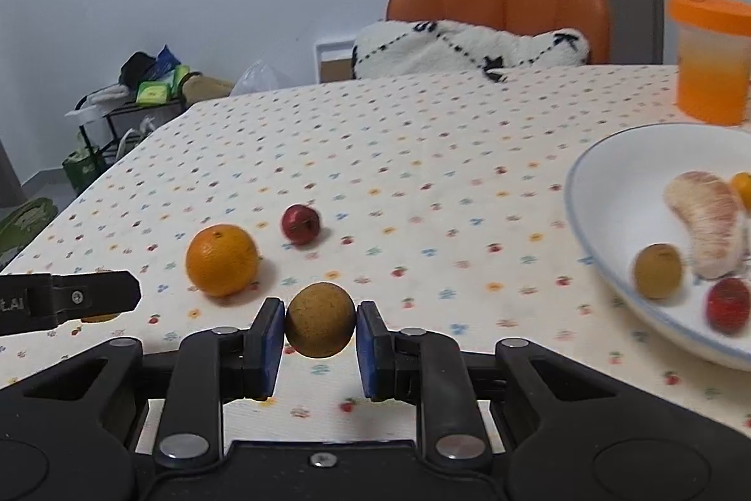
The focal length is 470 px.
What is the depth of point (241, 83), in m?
1.660
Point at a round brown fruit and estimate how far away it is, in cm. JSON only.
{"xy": [659, 263], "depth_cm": 17.2}
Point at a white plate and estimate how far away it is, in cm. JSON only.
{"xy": [617, 209], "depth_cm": 22.9}
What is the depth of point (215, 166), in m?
0.419
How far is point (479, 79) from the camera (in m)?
0.492
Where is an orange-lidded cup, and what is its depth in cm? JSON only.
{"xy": [705, 57], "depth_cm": 29.4}
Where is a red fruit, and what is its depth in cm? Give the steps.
Pixel: (301, 222)
Endpoints: (300, 205), (300, 245)
Span in the image = 245 − 205 = 40 px
Real span ≈ 2.4 cm
Depth = focal length × real span ÷ span in the image = 470 × 2.4 ÷ 40 = 28.2 cm
